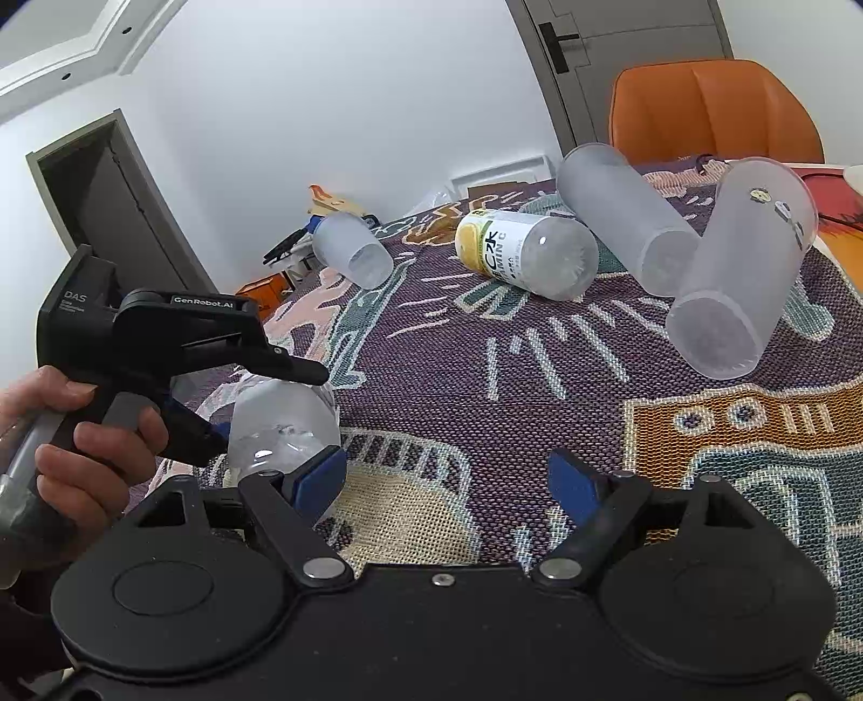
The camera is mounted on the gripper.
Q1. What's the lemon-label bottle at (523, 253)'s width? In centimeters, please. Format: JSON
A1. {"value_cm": 5.7}

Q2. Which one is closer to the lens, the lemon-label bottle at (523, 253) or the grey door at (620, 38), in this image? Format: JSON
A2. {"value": "lemon-label bottle"}

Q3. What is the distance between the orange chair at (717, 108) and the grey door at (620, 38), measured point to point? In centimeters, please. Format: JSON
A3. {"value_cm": 95.8}

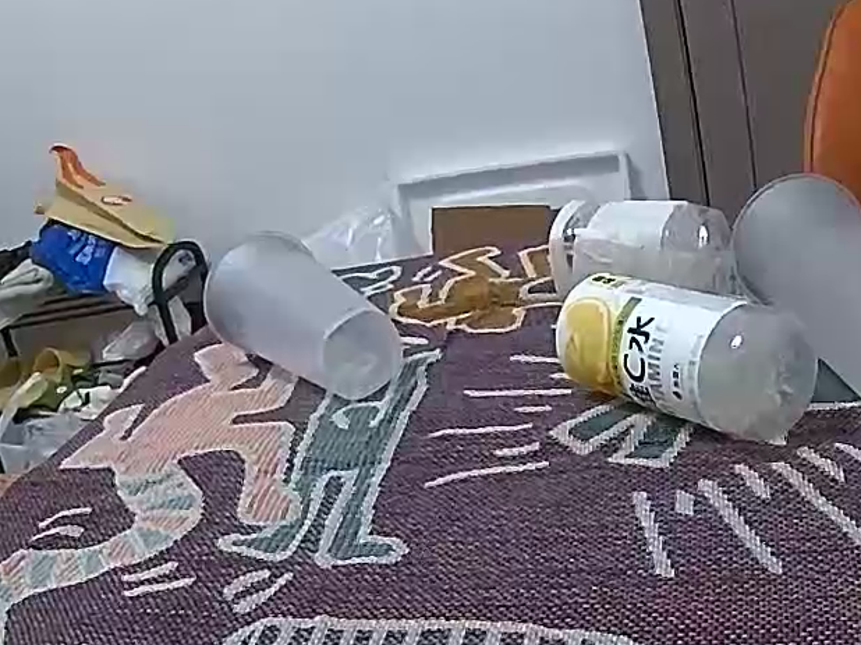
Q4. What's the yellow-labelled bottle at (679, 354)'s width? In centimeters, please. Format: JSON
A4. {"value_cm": 6.0}

